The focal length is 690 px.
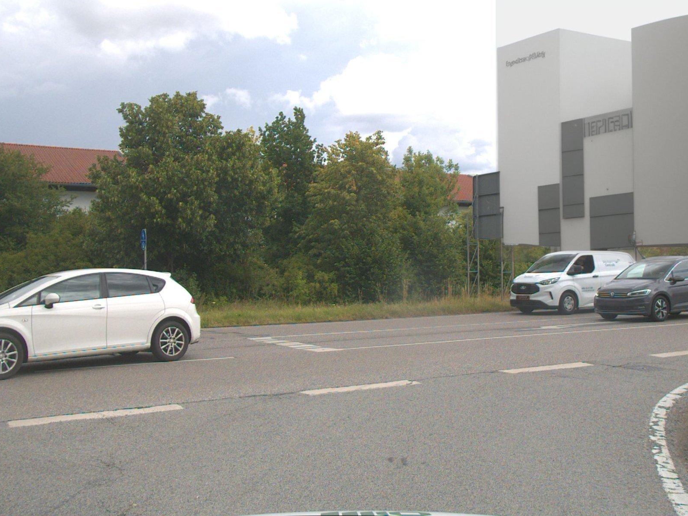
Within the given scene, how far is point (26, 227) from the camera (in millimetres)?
30513

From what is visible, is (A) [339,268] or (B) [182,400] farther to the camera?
(A) [339,268]

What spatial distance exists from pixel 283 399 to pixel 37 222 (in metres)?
27.5

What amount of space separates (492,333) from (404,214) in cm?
1857

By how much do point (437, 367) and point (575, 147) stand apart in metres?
33.9

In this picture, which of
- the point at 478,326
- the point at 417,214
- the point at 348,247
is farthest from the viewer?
the point at 417,214

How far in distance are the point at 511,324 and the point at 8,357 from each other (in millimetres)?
11764

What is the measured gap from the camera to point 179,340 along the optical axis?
36.7ft

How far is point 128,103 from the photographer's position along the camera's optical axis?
89.8ft

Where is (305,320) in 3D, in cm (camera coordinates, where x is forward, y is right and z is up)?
(2005, -110, -174)

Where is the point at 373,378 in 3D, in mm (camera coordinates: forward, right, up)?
(8730, 369, -1437)

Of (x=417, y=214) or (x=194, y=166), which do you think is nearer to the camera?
(x=194, y=166)

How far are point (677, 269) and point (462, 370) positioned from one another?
40.3ft

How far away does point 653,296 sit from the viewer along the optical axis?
18093 mm

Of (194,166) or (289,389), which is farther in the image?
(194,166)

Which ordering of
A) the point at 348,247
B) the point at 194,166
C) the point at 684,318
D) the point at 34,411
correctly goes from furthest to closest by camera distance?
the point at 348,247 → the point at 194,166 → the point at 684,318 → the point at 34,411

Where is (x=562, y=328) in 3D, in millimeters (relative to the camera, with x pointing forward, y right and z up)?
(16016, 5022, -1536)

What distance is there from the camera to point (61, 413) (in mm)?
6942

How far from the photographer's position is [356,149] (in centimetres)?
3165

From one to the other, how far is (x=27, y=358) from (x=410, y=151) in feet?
110

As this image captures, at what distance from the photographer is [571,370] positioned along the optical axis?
928 centimetres

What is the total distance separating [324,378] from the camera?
28.9 feet

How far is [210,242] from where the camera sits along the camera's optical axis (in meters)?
27.4
